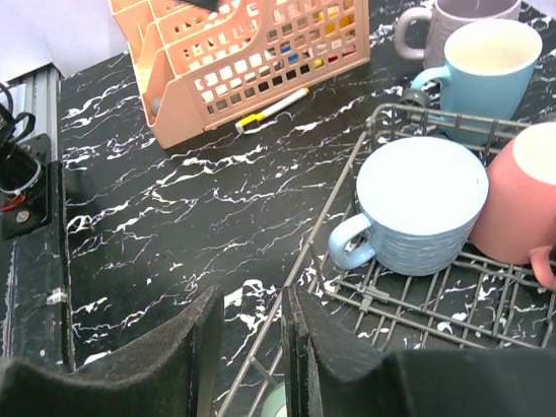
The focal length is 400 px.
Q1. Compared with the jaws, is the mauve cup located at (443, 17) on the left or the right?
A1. right

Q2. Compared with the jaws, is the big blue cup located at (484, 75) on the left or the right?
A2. right

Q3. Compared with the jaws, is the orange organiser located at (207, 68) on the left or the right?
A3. left

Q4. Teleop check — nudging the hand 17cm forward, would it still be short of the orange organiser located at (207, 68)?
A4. Yes

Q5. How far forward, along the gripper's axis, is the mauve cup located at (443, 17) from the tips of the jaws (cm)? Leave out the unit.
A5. 39.6

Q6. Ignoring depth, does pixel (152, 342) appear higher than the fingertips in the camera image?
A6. No

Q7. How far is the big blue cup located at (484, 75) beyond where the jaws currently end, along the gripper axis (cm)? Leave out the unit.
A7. 26.1

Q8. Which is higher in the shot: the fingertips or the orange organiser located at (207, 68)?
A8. The orange organiser located at (207, 68)

